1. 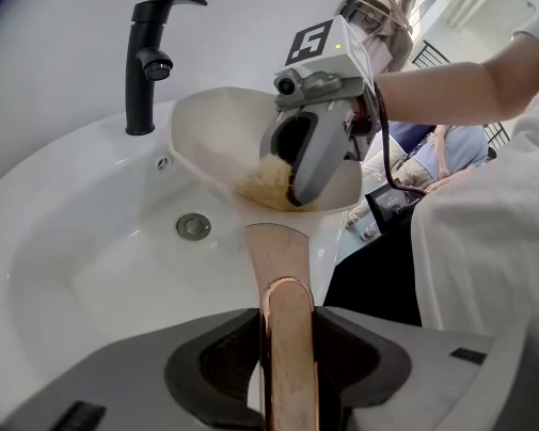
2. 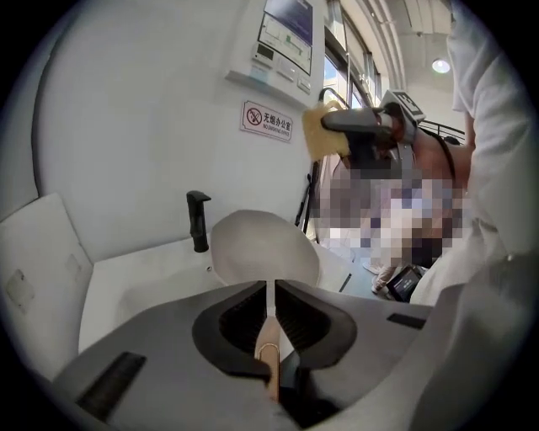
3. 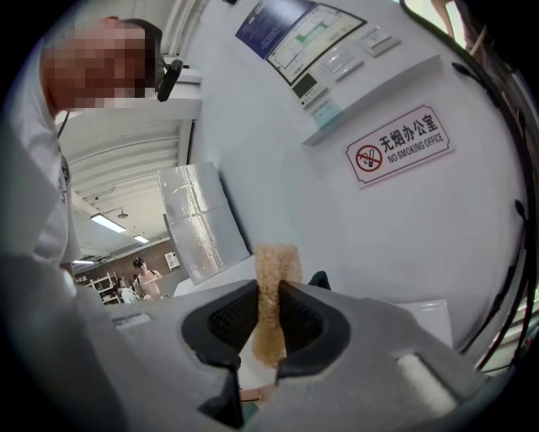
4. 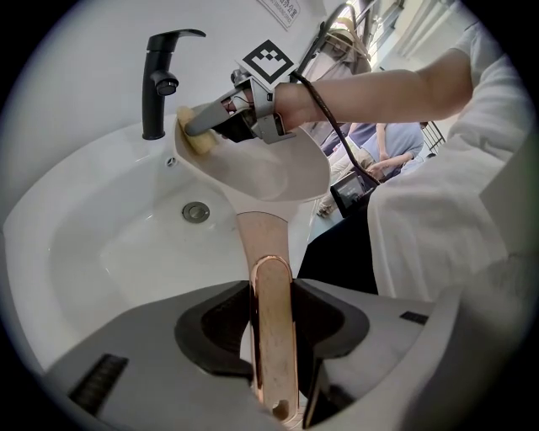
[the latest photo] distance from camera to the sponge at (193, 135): 6 inches
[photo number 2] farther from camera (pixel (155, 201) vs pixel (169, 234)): pixel (169, 234)
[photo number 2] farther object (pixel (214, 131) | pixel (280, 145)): pixel (280, 145)
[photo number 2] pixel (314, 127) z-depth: 6 inches
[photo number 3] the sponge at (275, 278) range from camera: 4 inches
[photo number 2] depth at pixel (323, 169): 31 inches
